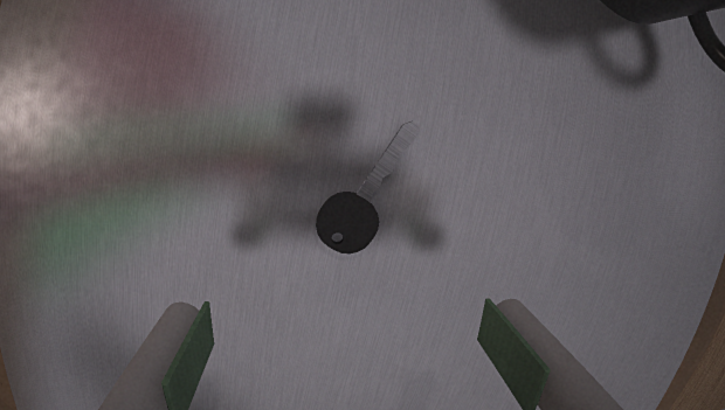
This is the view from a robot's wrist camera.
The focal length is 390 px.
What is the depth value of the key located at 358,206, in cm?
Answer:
12.7 centimetres.
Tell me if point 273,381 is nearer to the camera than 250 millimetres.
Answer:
Yes.
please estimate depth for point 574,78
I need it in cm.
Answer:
12.9 centimetres.
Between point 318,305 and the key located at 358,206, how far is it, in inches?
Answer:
1.6 inches.
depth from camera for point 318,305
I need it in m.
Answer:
0.137 metres.
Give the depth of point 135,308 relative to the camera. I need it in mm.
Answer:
131 millimetres.
